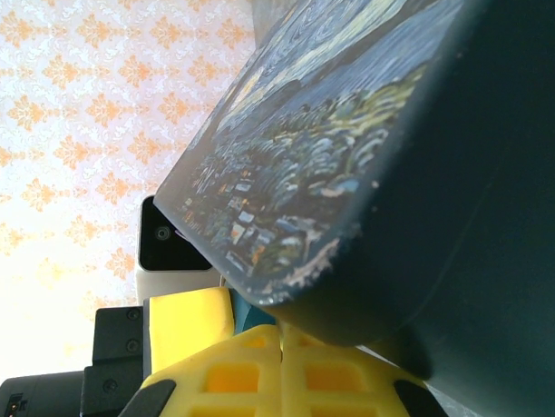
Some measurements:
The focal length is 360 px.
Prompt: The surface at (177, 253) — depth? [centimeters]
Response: 19.4

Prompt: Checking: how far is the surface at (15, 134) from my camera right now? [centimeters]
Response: 61.9

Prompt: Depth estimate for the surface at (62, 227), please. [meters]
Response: 0.644

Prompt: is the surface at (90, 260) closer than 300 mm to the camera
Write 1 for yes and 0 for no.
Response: 0

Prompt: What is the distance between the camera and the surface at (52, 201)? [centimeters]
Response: 63.8

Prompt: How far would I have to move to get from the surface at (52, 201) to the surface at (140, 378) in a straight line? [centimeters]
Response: 59.5

